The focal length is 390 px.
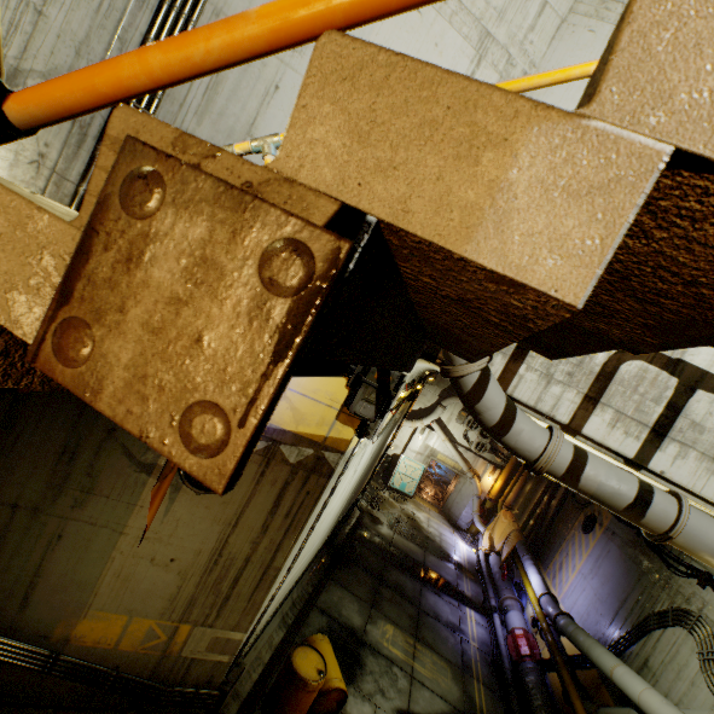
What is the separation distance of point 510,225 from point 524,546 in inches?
747

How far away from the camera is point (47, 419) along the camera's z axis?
4444mm

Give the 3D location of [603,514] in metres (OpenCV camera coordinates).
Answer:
(9.09, 5.81, 14.18)

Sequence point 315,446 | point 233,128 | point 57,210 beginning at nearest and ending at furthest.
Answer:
point 57,210
point 233,128
point 315,446

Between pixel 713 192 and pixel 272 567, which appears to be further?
pixel 272 567

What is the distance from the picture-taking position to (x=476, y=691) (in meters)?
10.3

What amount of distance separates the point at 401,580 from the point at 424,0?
1558 cm

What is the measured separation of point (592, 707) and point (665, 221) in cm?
1274

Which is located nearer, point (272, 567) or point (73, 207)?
point (73, 207)

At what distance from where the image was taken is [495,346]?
1.22 meters

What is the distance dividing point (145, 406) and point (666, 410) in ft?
19.5

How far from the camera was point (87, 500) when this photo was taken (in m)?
4.78

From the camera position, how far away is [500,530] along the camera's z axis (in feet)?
62.9

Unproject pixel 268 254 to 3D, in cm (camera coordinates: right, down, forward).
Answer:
(-14, -16, 59)

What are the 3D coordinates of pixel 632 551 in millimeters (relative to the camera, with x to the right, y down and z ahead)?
(8384, 5939, 11682)

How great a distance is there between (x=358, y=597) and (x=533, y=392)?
962 centimetres

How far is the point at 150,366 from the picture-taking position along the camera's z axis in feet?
2.07

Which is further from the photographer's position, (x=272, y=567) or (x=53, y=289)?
(x=272, y=567)

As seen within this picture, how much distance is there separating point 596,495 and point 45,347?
5.28 metres

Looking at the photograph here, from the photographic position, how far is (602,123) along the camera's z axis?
0.54 meters

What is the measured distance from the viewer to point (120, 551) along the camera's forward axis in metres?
5.04

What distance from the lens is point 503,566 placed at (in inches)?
648

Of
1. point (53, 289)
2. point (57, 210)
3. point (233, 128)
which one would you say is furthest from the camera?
point (233, 128)
